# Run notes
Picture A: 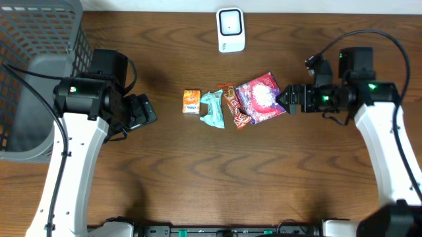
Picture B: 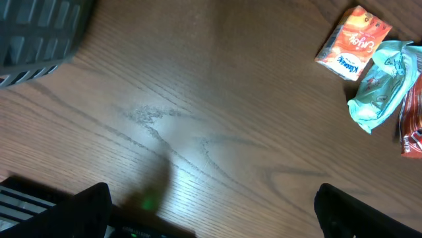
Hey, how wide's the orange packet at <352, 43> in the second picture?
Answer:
I'd put it at 0.055 m.
